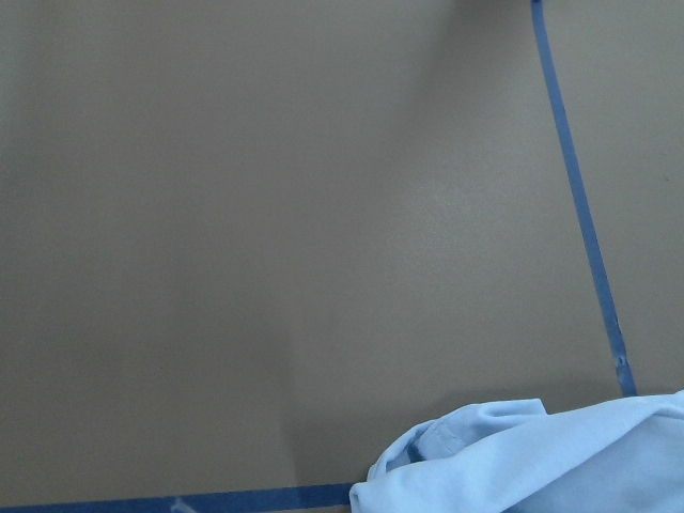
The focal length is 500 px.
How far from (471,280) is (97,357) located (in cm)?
21.3

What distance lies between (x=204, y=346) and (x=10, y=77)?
20.5 cm

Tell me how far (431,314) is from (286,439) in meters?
0.106

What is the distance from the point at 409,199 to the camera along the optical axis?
0.315m

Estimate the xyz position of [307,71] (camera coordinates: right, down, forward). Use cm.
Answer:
(-2.4, -12.7, 33.6)

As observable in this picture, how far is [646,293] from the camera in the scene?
1.047ft

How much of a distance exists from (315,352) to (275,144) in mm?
133

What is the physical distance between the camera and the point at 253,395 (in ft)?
0.851

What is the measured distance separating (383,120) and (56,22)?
219 mm

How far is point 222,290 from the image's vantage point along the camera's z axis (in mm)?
276

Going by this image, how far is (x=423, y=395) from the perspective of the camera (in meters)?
0.273

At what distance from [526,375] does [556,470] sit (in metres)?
0.053

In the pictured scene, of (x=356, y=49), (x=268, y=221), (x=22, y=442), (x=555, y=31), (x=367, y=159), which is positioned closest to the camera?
(x=22, y=442)

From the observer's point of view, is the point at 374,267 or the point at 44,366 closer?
the point at 44,366

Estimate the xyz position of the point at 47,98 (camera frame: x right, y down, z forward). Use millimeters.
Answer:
(-178, -97, 298)

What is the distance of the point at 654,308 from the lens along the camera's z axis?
31.6 centimetres

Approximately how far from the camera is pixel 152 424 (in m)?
0.247

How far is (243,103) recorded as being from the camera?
1.049 ft

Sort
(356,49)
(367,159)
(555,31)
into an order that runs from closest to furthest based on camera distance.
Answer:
(367,159)
(356,49)
(555,31)

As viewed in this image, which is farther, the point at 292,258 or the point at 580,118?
the point at 580,118

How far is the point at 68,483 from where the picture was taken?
0.765ft

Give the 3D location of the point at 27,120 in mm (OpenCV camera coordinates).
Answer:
(-186, -82, 292)

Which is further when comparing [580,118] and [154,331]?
[580,118]
